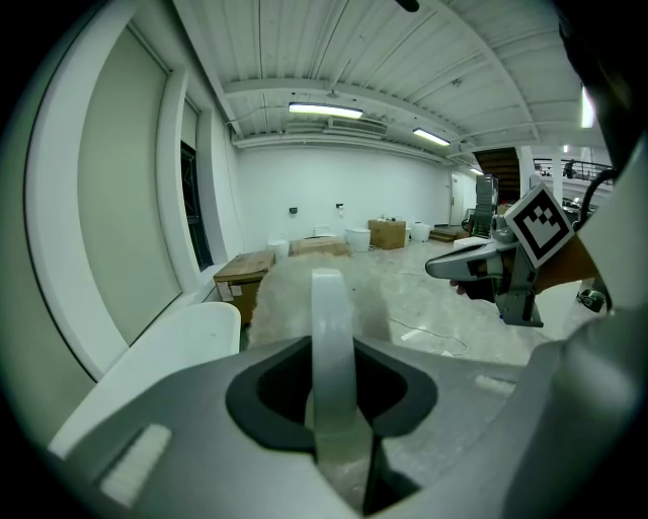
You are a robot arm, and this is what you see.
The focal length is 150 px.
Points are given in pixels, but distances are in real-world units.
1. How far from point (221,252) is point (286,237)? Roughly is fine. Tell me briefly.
Estimated: 1.5 meters.
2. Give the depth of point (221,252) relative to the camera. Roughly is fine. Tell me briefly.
Close to 1.8 meters.
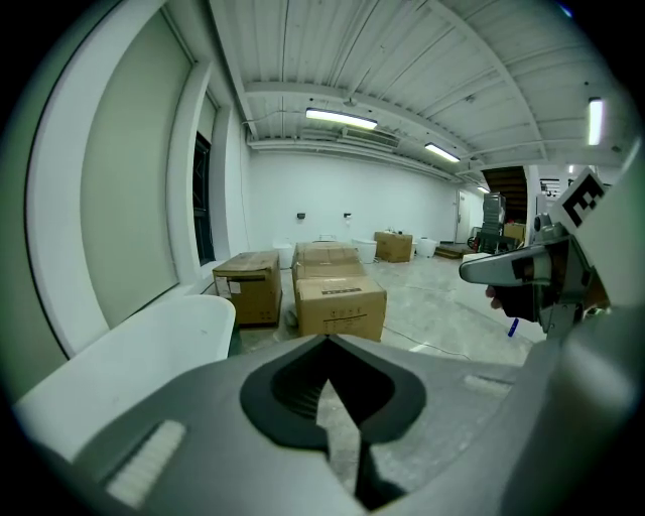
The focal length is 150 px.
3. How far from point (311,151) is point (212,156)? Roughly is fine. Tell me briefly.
Estimated: 2.1 meters.
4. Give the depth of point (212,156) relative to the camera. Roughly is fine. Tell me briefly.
Close to 1.4 meters.
